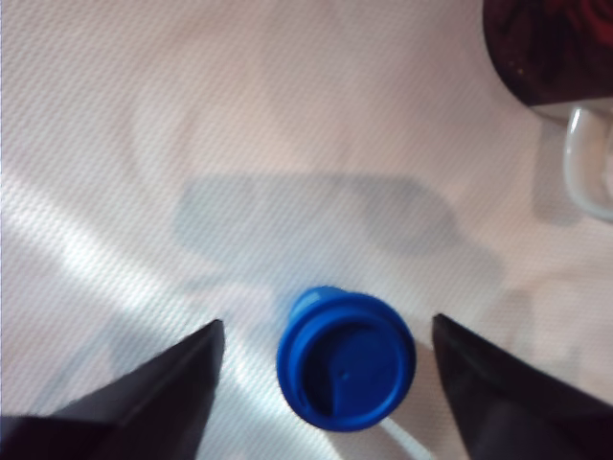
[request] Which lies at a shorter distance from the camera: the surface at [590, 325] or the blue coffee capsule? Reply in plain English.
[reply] It's the blue coffee capsule.
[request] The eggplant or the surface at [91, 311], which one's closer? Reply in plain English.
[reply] The camera can't see the eggplant from here.
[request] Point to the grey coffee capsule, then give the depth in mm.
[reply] I can't tell, because I don't see any grey coffee capsule.
